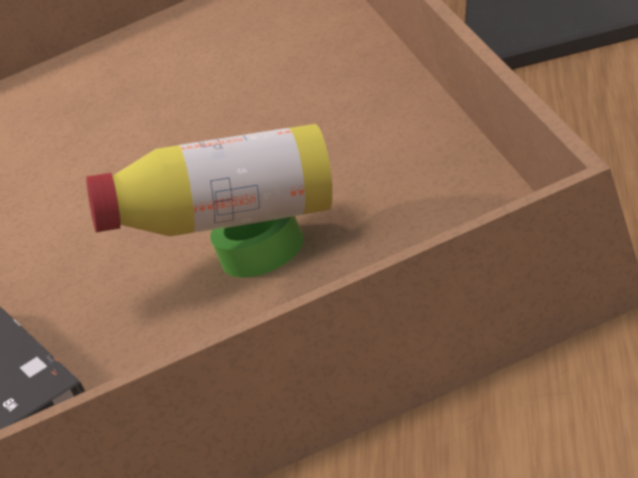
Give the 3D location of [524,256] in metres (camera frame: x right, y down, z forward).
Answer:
(0.091, 0.008, 0.756)

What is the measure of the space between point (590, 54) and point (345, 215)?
7.38 inches

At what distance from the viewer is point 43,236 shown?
1041 mm

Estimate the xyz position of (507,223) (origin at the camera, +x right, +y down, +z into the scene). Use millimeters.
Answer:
(83, -7, 746)

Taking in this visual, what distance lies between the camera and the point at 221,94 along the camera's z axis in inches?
44.34

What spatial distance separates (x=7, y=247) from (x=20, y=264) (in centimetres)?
2.9

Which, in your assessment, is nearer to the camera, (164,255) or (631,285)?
(631,285)

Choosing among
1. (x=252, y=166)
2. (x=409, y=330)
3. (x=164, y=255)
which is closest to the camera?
(x=409, y=330)

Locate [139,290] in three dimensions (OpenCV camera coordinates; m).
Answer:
(-0.100, 0.029, 0.946)

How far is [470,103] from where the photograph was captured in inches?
37.87

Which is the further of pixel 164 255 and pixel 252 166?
pixel 164 255

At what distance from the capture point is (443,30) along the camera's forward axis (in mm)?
946

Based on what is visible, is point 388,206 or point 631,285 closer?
point 631,285

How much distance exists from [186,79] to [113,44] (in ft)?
0.402

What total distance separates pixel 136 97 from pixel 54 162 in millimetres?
82

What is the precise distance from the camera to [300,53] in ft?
3.735

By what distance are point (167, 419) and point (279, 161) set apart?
7.48 inches

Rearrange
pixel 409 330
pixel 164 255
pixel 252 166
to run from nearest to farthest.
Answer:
1. pixel 409 330
2. pixel 252 166
3. pixel 164 255

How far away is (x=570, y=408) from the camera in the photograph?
739 mm

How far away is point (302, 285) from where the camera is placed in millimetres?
892

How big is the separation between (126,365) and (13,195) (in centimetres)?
25.8

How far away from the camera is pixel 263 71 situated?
3.722 ft

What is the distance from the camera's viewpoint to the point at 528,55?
1.014m
